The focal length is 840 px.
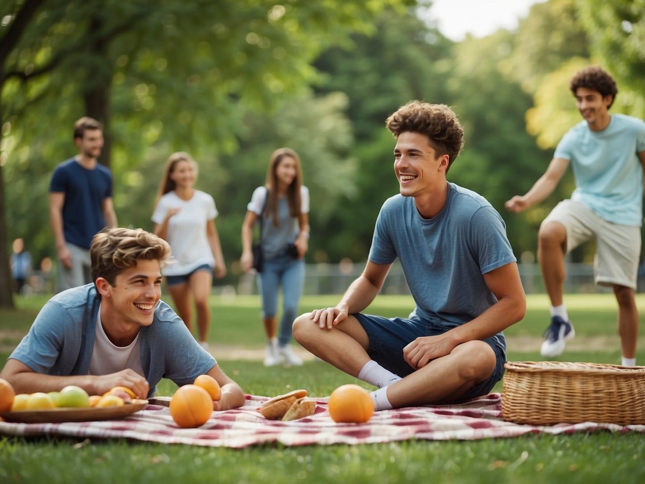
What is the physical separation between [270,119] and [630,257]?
110ft

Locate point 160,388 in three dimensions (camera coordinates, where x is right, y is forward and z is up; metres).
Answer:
(-1.25, 6.51, -1.14)

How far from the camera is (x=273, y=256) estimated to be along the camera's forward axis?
9412mm

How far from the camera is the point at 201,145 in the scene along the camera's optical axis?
735 inches

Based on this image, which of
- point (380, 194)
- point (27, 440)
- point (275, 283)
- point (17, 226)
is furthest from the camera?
point (380, 194)

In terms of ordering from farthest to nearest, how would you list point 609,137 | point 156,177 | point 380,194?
point 380,194, point 156,177, point 609,137

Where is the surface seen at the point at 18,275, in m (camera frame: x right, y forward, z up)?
(-10.49, 29.09, -1.16)

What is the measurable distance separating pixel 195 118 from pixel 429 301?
45.4ft

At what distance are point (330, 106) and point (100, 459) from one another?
126 ft

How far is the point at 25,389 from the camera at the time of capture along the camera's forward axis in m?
4.33

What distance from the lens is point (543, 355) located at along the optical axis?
26.5ft

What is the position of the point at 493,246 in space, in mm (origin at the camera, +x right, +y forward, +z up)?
(937, 4622, -24)

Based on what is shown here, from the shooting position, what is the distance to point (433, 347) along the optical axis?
4.58 metres

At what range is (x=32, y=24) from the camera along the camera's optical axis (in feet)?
51.4

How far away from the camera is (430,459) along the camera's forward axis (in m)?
3.50

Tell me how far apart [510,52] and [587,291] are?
14151 mm

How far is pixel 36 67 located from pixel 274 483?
15818mm

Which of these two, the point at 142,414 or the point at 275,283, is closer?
the point at 142,414

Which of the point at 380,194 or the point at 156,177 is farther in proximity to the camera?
the point at 380,194

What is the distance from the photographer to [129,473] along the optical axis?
324 centimetres

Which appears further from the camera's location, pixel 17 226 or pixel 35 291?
pixel 35 291

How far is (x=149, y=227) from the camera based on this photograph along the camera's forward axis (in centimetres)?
3712

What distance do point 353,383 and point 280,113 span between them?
3342cm
